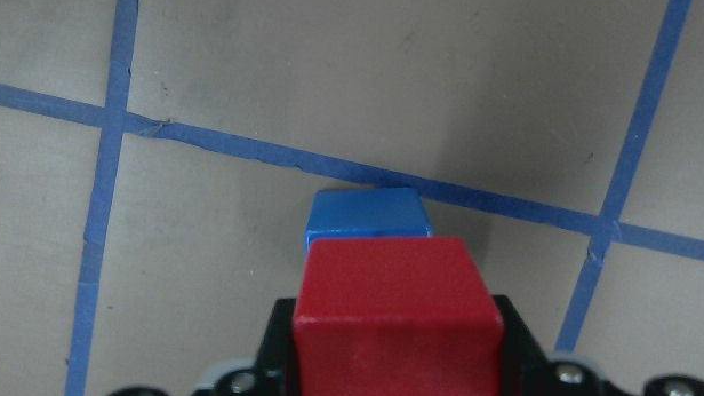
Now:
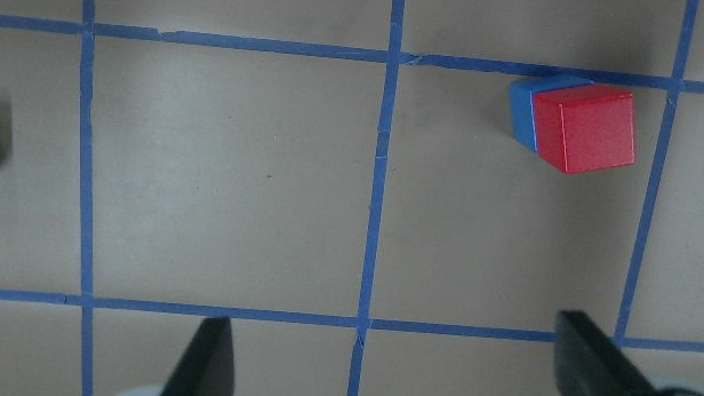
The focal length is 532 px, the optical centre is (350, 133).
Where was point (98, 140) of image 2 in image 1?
out of view
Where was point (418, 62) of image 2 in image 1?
[157, 133]
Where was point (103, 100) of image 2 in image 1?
out of view
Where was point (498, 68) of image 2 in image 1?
[298, 162]
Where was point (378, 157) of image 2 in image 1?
[84, 283]
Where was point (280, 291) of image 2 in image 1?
out of view
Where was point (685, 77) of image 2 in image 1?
[623, 218]
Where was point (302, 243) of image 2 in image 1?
out of view
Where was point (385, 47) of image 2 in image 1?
[99, 101]
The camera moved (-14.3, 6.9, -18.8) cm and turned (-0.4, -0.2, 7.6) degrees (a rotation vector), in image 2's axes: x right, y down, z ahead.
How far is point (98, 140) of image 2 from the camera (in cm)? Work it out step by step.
Match in image 1: out of view, so can't triangulate
Estimated depth ≈ 44.2 cm
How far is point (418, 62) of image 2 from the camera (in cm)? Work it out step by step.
Match in image 1: (157, 133)
Lens distortion: small
Without the rotation = (157, 133) rotated by (0.4, 0.2, -7.6) degrees = (161, 155)
Parallax in x = 161 − 418 = -257 px
Pixels from centre = 161 − 350 = -189 px
Depth = (focal length × move right − pixels from centre × move ahead) ÷ parallax = (532 × (-14.3) − (-189) × (-18.8)) ÷ (-257) = (-7607.6 − 3553.2) ÷ (-257) = -11160.8 ÷ (-257) = 43.4 cm
